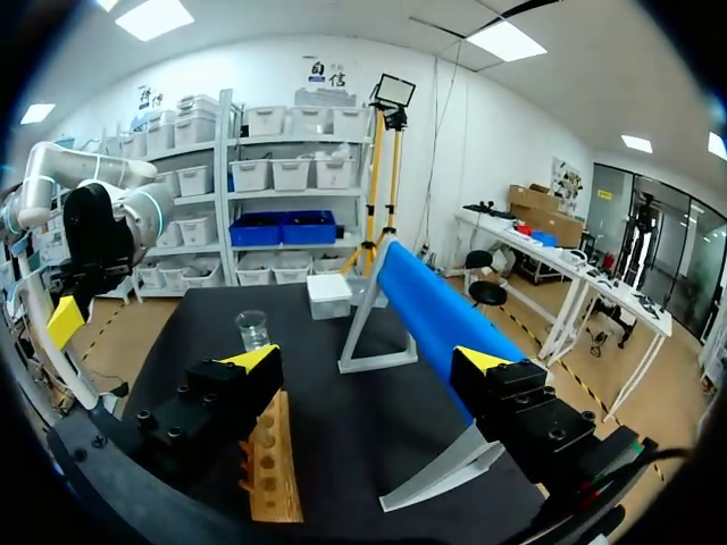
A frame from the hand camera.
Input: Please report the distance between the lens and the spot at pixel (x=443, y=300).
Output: 21.6 centimeters
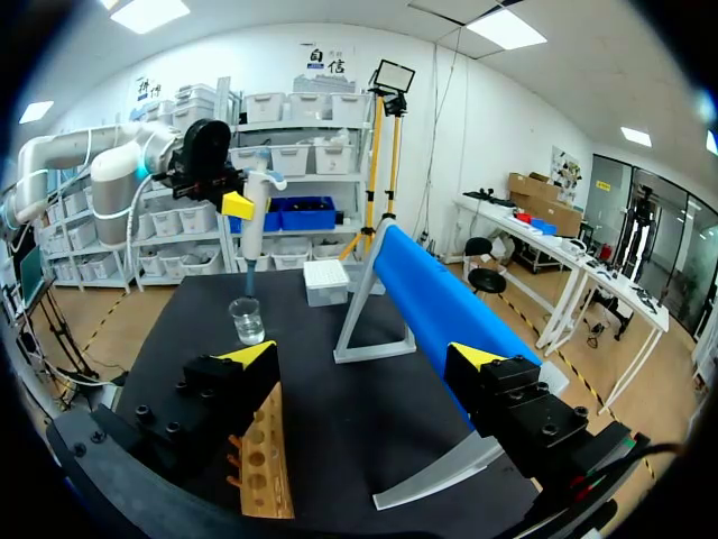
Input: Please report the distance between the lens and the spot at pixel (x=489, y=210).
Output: 190.3 centimeters
